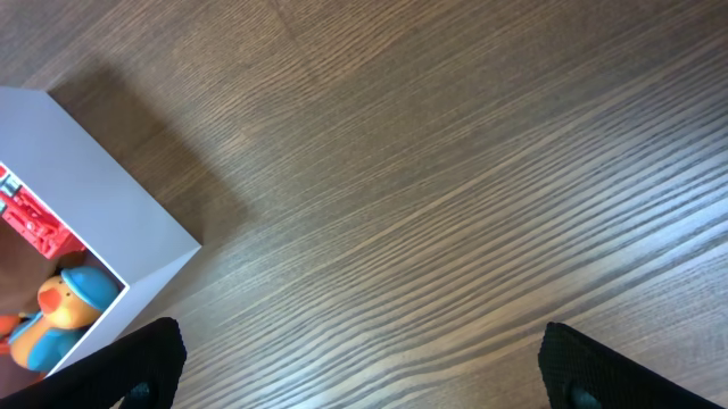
What is the lateral distance, with direction, from the gripper tips to the brown plush at pixel (26, 267)? Answer in a sentence.

To line the gripper up with the brown plush at pixel (26, 267), it needs to move 0.269 metres left.

How far in the gripper's pointing direction does the brown plush at pixel (26, 267) lie beyond the fingertips? Answer in a sentence.

The along-axis distance from the fingertips to the brown plush at pixel (26, 267) works out to 0.171 metres.

